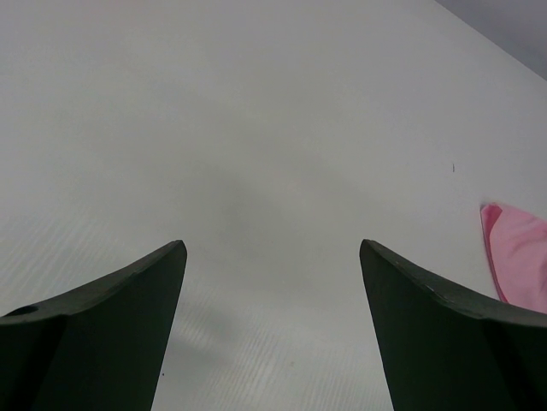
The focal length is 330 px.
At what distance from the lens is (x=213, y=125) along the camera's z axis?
0.33 meters

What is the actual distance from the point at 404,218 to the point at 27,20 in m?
0.41

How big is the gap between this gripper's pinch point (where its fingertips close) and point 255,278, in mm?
149

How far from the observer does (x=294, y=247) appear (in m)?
0.31

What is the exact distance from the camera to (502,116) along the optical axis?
485mm

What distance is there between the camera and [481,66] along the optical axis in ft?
1.67

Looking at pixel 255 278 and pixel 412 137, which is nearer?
pixel 255 278

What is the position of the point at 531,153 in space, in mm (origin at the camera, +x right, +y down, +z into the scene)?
(373, -82, 480)

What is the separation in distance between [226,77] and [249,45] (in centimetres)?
5.6

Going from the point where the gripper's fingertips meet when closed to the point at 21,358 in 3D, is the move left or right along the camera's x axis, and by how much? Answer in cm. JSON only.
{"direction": "left", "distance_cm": 4.1}

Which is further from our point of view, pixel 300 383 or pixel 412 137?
pixel 412 137

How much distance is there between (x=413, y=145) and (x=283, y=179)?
0.602 ft

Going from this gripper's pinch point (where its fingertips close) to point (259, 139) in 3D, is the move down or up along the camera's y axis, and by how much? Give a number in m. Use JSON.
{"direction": "up", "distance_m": 0.089}

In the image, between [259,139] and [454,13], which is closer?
[259,139]

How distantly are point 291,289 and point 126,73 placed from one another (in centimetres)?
25.4

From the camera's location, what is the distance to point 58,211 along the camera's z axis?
0.26 meters

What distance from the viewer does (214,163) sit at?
313 millimetres

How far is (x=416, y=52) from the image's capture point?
46.7 centimetres

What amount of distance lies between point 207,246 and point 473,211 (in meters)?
0.33

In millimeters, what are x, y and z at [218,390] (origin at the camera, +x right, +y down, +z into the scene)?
(-43, 139, 255)

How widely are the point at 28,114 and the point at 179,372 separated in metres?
0.24

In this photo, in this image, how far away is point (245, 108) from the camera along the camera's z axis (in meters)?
0.34

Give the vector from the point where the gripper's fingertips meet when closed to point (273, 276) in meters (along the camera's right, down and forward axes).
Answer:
(0.001, 0.042, 0.149)

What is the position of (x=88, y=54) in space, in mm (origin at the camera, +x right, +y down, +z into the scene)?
(-173, -144, 307)

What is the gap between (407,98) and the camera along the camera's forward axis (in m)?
0.43

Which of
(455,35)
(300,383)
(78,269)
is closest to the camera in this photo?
(78,269)

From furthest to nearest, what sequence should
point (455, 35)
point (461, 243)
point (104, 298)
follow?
point (455, 35) > point (461, 243) > point (104, 298)
